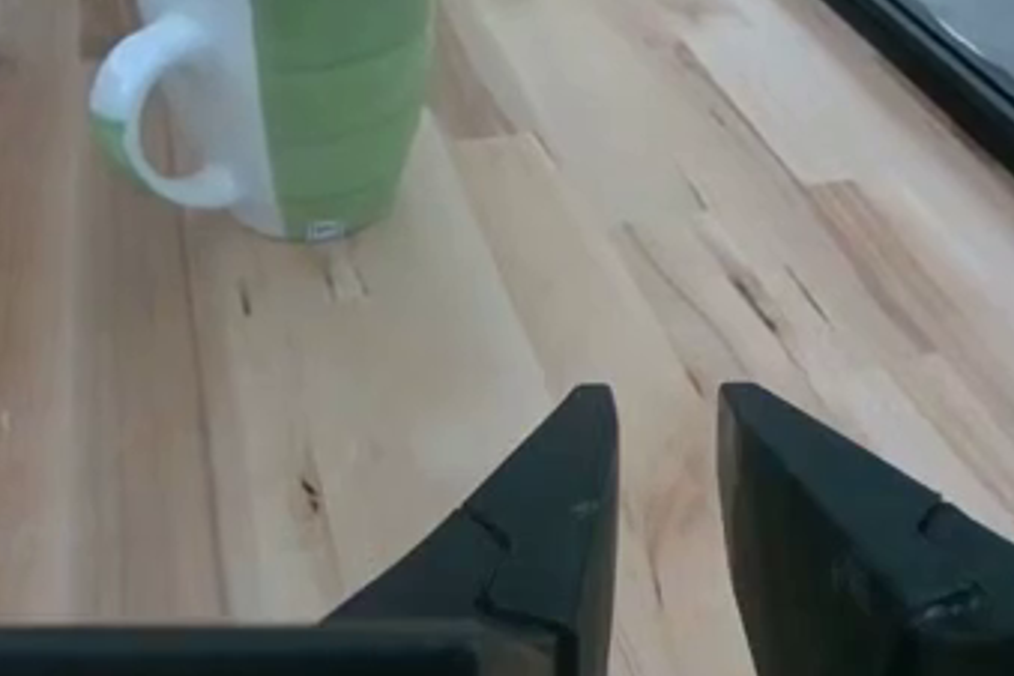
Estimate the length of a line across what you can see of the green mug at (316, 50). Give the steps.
Real size ≈ 8.3 cm
Endpoints: (144, 19), (426, 70)
Apparent size = √((426 - 144)² + (70 - 19)²) = 287 px
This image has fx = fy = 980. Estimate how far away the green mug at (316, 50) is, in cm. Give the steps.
Distance from the camera = focal length · real size / apparent size = 980 · 8.3 / 287 = 28.3 cm
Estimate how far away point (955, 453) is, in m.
0.29
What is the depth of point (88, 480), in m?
0.25
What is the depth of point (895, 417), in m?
0.30
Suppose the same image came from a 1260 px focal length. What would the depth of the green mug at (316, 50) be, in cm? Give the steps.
Distance from the camera = focal length · real size / apparent size = 1260 · 8.3 / 287 = 36.4 cm
